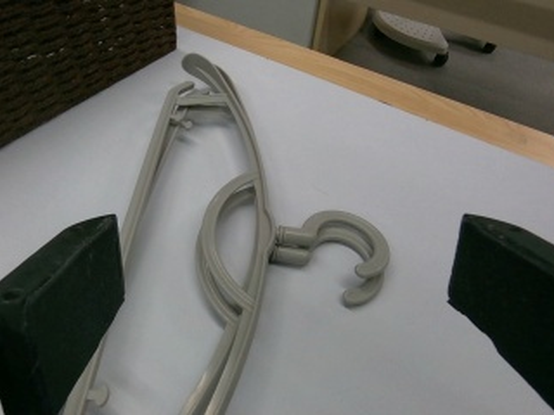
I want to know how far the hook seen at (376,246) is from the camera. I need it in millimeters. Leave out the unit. 278
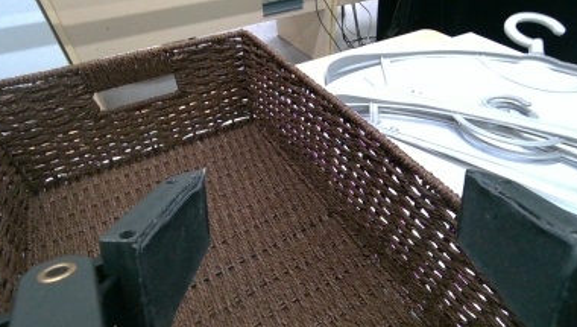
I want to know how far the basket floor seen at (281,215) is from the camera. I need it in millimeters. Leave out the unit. 312
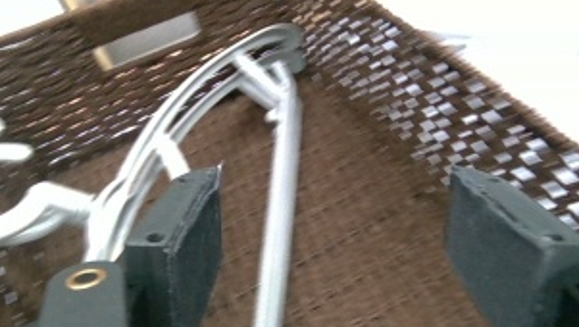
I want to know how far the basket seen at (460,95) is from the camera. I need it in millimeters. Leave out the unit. 207
